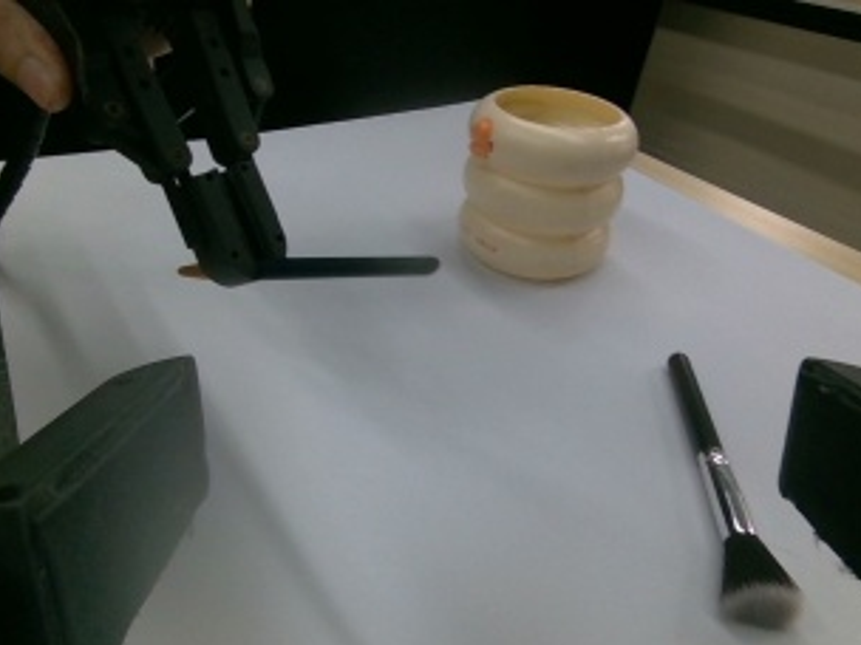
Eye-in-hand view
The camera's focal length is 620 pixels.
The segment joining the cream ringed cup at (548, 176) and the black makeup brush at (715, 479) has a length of 184 millimeters.
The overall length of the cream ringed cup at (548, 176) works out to 132 millimeters.
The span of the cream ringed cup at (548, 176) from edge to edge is 93 millimeters.
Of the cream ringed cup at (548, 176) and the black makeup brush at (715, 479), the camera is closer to the black makeup brush.
